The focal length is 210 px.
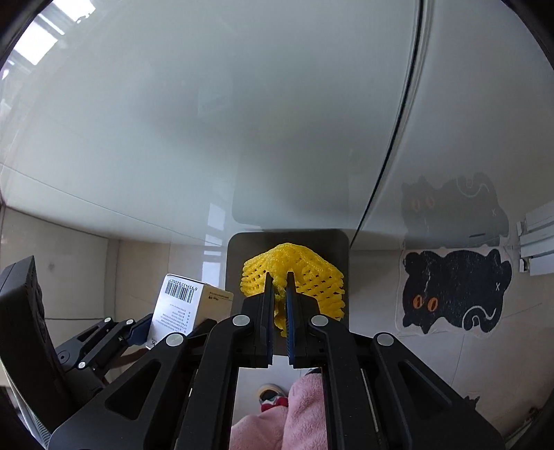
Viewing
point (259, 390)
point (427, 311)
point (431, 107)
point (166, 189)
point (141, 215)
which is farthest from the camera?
point (259, 390)

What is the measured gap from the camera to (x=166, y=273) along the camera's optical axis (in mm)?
809

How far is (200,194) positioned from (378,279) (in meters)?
0.584

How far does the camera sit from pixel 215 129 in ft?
0.335

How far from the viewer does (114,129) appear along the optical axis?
91mm

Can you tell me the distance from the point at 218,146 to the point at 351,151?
0.080m

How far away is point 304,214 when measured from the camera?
0.836ft

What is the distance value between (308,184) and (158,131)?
0.119 metres

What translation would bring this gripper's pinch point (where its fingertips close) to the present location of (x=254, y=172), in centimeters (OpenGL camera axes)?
(-1.8, 7.7, -2.5)

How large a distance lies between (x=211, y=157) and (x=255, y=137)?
0.040 metres

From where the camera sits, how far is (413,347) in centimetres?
50.4

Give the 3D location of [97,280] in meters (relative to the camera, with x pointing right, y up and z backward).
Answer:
(-0.935, -0.278, -0.794)

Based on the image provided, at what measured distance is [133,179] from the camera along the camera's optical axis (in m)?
0.166

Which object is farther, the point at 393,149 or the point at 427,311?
the point at 427,311

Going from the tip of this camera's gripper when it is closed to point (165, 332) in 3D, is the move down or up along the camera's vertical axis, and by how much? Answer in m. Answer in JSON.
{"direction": "down", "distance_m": 0.044}

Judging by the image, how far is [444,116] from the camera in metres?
0.068

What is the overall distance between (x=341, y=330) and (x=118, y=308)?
127.1 centimetres

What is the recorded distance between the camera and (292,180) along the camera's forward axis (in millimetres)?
164

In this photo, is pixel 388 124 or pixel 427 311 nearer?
pixel 388 124

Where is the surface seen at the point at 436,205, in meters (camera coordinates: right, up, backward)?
(0.172, 0.024, -0.181)

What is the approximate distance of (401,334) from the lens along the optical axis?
1.735ft

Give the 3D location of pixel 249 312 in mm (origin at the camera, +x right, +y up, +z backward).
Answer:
(-11, -36, -84)

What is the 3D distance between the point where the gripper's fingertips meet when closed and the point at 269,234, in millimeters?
218

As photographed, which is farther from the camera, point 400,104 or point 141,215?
point 141,215

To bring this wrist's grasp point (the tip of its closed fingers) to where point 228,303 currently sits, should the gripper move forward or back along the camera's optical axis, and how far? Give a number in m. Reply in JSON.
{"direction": "forward", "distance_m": 0.034}

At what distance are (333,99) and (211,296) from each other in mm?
147

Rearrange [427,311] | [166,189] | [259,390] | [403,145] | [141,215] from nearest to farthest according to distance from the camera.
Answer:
[403,145]
[166,189]
[141,215]
[427,311]
[259,390]
